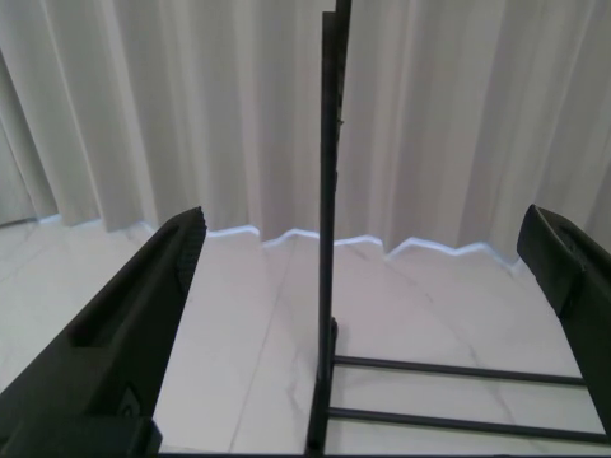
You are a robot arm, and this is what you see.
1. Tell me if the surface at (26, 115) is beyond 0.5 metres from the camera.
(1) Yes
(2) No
1
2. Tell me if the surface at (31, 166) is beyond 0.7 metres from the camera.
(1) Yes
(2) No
1
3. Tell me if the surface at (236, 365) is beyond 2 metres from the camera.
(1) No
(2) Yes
1
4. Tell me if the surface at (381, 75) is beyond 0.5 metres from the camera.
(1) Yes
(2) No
1
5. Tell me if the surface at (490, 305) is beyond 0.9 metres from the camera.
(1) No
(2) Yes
2
